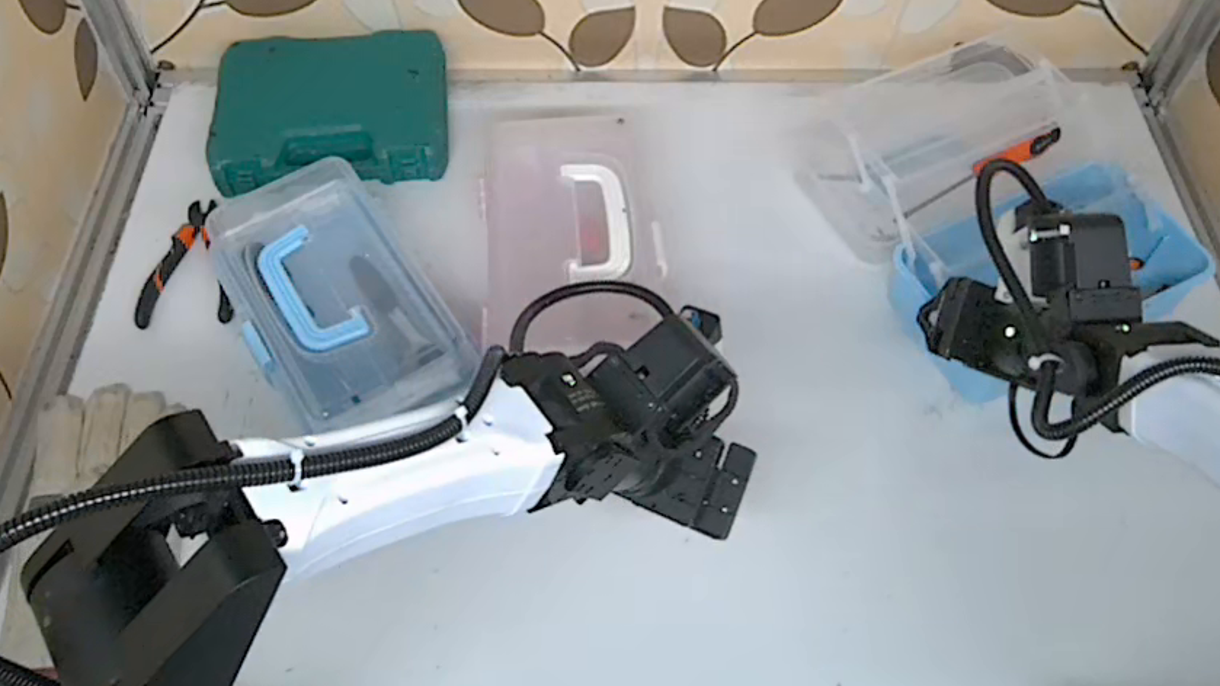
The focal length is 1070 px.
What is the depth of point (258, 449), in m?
0.491
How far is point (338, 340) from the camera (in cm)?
87.4
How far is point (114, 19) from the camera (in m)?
1.189
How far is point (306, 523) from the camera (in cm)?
46.9
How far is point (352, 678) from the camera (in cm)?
94.1
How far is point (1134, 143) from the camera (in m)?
1.185
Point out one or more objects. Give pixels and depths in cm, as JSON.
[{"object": "green plastic tool case", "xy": [372, 101], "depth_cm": 117.7}]
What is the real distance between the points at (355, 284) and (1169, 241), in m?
0.768
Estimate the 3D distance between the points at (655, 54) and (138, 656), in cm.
91.3
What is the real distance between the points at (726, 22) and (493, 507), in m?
0.758
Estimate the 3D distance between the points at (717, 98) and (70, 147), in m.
0.687
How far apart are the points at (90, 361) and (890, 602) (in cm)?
75.0
